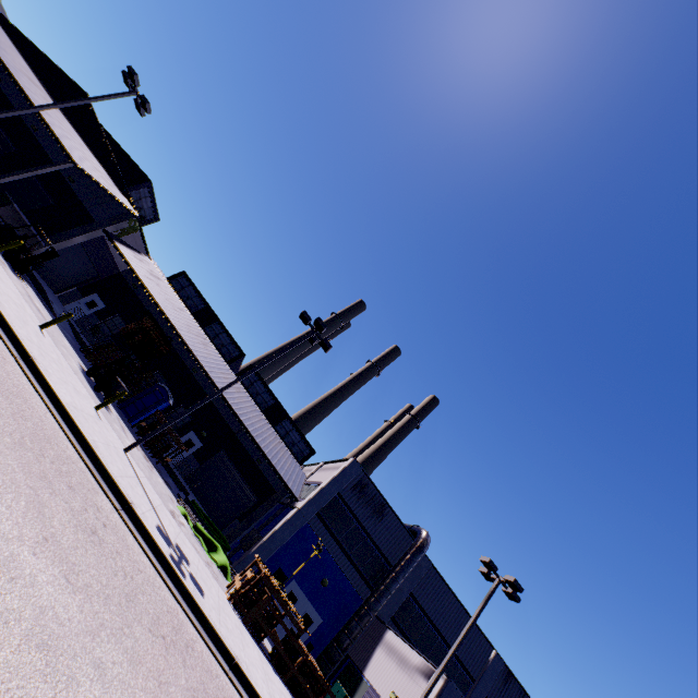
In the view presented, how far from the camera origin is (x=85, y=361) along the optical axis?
73.0 feet

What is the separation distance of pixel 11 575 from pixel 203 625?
6980mm

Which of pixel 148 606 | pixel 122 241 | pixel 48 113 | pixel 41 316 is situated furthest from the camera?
pixel 122 241

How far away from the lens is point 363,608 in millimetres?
21062

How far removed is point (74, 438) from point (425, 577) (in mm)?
23323

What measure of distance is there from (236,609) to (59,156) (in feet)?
107

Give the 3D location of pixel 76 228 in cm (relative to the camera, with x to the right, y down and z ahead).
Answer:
(-1924, -852, 2467)

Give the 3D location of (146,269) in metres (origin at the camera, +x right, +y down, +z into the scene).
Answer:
(-16.36, -6.39, 28.22)

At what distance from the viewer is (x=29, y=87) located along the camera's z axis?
22.4 meters

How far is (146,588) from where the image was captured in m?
7.61

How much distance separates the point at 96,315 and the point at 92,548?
28372mm

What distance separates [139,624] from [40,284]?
2522 cm

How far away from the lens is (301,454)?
33969 mm

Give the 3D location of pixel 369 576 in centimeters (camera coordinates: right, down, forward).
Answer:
(132, 1486, 2281)

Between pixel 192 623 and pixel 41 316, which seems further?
pixel 41 316

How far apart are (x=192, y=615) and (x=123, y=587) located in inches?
136

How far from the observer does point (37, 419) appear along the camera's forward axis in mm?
8109

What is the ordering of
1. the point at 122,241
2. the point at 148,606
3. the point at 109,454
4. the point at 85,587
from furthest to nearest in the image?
the point at 122,241, the point at 109,454, the point at 148,606, the point at 85,587

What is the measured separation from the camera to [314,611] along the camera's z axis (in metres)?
21.1

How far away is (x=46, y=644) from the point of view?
12.7 feet

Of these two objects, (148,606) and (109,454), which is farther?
(109,454)

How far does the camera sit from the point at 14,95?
86.9ft

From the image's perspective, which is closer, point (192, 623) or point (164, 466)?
point (192, 623)
